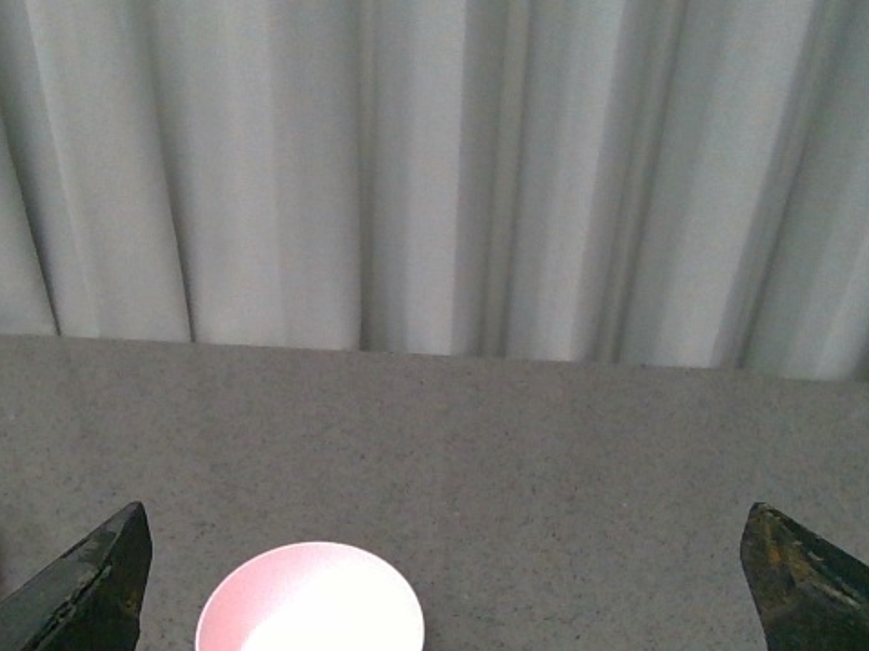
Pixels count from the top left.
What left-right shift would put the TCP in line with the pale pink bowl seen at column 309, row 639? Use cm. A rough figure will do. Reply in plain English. 5cm to the left or so.
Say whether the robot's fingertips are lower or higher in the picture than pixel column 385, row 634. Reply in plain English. The robot's fingertips are higher in the picture.
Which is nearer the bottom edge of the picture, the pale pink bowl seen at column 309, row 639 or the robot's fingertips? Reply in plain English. The pale pink bowl seen at column 309, row 639 is closer to the bottom edge than the robot's fingertips.
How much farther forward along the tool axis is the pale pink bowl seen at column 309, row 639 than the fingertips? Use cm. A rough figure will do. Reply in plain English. Close to 22cm.
